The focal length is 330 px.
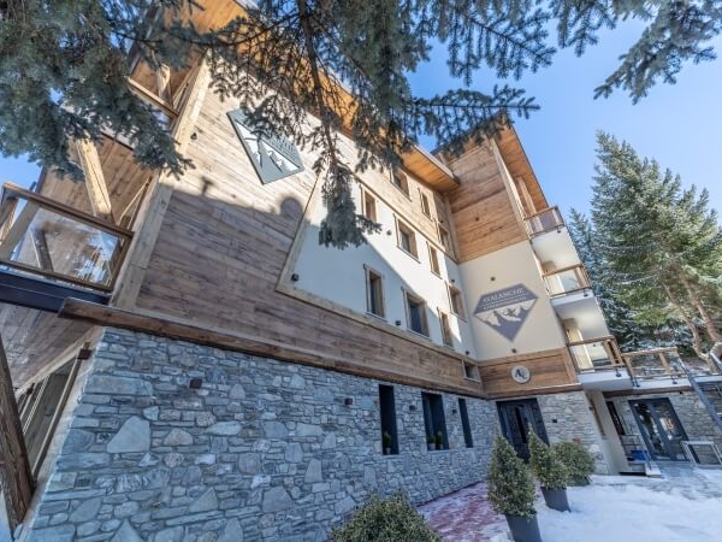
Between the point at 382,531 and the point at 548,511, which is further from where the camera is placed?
the point at 548,511

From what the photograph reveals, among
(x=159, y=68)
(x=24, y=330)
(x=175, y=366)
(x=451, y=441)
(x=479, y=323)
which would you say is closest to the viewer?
(x=159, y=68)

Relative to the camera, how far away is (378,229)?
16.1ft

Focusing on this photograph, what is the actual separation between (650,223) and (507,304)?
9.84 m

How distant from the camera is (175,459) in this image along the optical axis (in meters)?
3.81

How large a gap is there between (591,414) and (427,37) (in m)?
11.8

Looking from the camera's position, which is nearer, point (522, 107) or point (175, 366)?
point (522, 107)

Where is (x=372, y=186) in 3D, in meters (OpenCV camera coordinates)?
(0.36, -2.79, 10.77)

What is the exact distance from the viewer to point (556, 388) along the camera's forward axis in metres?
10.9

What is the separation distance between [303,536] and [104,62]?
6.15 meters

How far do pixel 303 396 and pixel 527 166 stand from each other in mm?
16432

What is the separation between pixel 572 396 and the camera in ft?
35.1

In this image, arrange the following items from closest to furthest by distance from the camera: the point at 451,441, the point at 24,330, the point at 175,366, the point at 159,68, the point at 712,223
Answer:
the point at 159,68
the point at 175,366
the point at 24,330
the point at 451,441
the point at 712,223

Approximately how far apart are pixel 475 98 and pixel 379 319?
5.71 meters

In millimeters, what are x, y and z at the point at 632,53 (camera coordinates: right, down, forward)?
(2101, -1685, 2594)

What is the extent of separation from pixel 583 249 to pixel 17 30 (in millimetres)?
29267

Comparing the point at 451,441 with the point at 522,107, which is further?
the point at 451,441

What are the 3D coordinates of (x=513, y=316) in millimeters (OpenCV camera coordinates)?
(5767, 1711, 12590)

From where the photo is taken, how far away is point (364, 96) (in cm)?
407

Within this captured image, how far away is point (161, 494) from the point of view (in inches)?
142

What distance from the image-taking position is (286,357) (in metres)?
5.50

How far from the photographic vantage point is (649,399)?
46.5ft

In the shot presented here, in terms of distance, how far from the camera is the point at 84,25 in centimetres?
258
